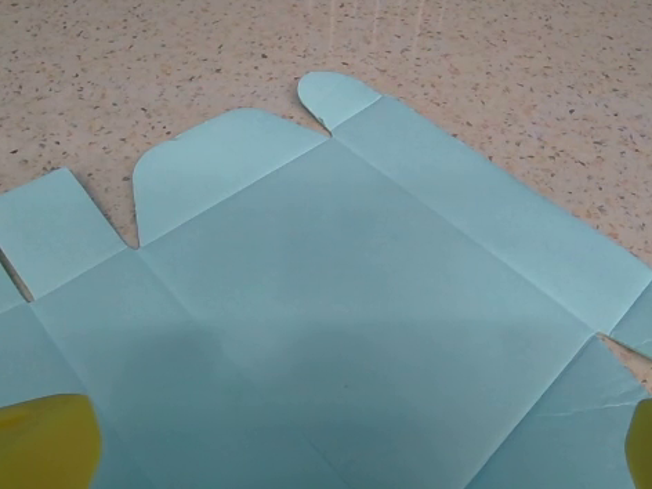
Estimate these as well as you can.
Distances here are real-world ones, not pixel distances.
Going straight from the spot at pixel column 587, row 410 to the spot at pixel column 446, row 318 covers 2 inches.
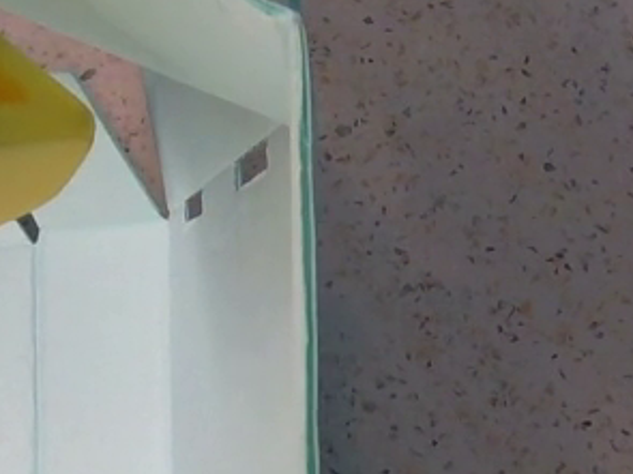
Going straight from the spot at pixel column 327, row 215 to the spot at pixel column 488, row 378 covers 3 inches.
